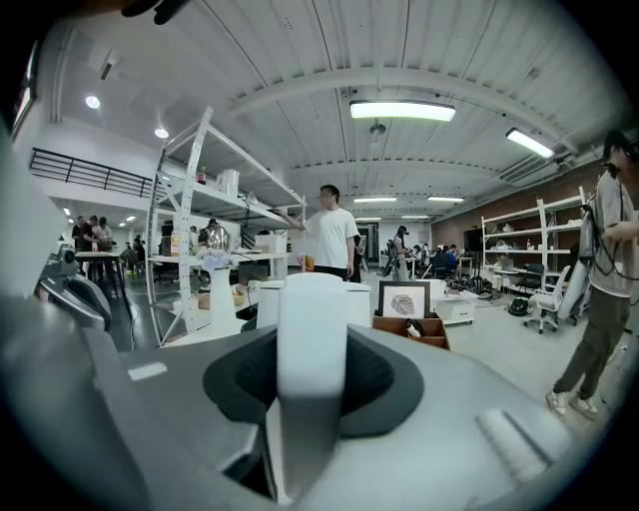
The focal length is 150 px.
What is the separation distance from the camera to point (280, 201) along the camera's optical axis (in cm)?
236.3

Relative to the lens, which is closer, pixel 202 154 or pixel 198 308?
pixel 198 308

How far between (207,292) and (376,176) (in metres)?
4.016

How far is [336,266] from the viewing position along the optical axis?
160.3 cm

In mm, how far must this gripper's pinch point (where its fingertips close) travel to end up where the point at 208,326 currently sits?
627

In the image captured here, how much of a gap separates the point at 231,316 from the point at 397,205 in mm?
5550

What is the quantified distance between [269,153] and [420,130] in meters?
2.586

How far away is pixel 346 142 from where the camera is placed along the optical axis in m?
2.265

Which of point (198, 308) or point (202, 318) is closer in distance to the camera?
point (202, 318)

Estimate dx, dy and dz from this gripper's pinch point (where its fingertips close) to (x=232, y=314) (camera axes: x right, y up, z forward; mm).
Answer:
(-307, -184, 387)

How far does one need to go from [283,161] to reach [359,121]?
66.18 inches

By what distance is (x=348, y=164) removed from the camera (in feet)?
9.534

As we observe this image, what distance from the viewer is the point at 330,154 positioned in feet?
8.670

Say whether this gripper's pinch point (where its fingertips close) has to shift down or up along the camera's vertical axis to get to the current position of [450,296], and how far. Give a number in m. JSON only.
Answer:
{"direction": "down", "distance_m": 0.554}

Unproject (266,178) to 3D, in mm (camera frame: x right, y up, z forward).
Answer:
(-557, 794, 1513)

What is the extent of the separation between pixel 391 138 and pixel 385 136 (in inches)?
4.99

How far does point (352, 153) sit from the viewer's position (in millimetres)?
2572

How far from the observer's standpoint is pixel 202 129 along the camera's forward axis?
0.645 m

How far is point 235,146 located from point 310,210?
489.2cm

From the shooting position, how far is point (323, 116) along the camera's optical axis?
169.0 centimetres

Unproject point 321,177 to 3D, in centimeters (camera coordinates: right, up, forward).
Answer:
(12.0, 185.9, 359.2)

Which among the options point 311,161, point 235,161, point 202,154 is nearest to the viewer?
point 202,154

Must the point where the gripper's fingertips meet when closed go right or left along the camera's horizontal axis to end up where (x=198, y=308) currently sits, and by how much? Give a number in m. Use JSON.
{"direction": "left", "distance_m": 0.796}

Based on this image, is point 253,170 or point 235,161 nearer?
point 235,161

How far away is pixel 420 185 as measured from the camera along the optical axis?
11.851ft

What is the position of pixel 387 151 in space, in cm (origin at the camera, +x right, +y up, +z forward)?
(133.4, 188.6, 240.9)

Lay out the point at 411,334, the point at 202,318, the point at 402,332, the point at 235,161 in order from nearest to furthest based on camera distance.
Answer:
the point at 411,334
the point at 402,332
the point at 202,318
the point at 235,161
